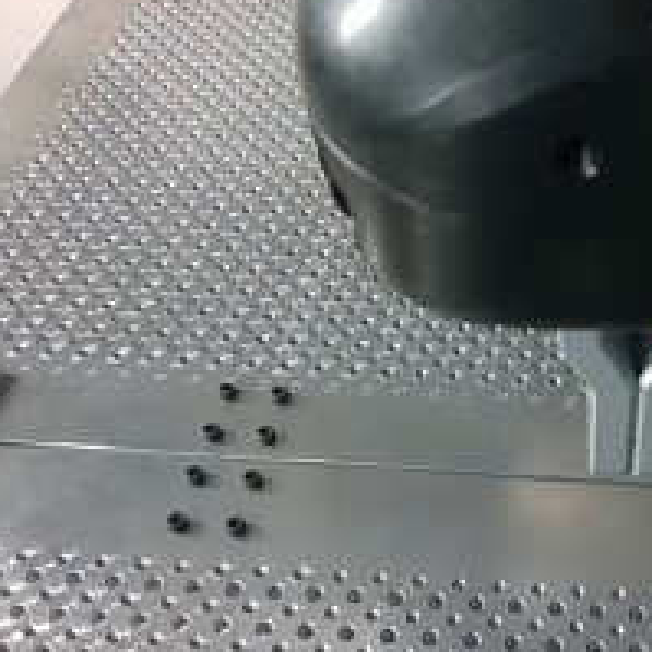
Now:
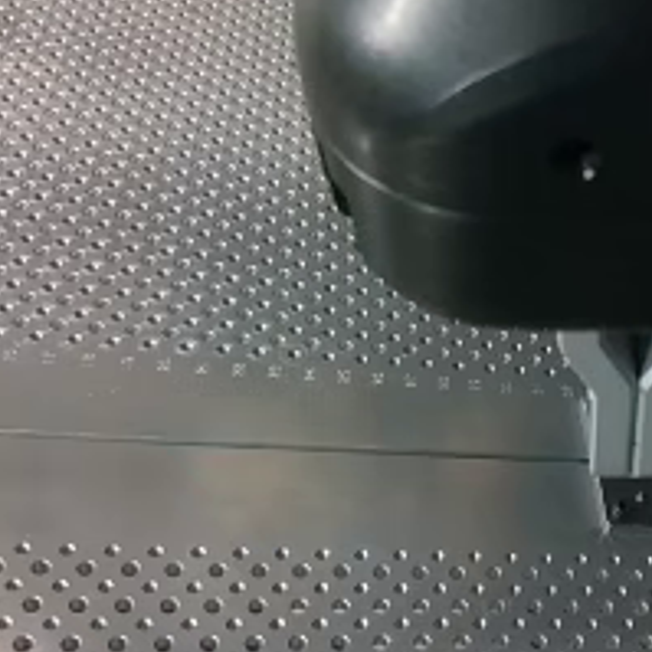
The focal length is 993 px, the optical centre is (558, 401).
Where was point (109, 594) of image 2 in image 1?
[540, 634]
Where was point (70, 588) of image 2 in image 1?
[504, 626]
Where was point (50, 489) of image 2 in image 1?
[479, 527]
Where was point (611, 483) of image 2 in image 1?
out of view
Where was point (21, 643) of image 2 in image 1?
out of view
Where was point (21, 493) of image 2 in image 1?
[454, 529]
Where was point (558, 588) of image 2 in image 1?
out of view
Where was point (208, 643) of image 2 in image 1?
out of view
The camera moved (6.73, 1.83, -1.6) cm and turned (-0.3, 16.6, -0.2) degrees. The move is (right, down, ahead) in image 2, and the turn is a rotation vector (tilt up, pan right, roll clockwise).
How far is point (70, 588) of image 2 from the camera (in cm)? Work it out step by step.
Match in image 1: (504, 626)
Lens distortion: small
Without the rotation = (504, 626) rotated by (0.3, -16.6, 0.2) degrees = (202, 633)
Shift in x = 202 - 70 = 132 px
Pixels from centre = 202 - 558 = -356 px
Depth = (focal length × move right - pixels from centre × move ahead) / shift = (993 × 6.73 - (-356) × (-1.6)) / 132 = (6682.89 - 569.6) / 132 = 6113.29 / 132 = 46.3 cm
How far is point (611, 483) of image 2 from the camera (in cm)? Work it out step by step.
Match in image 1: out of view, so can't triangulate
Estimated depth ≈ 58.6 cm
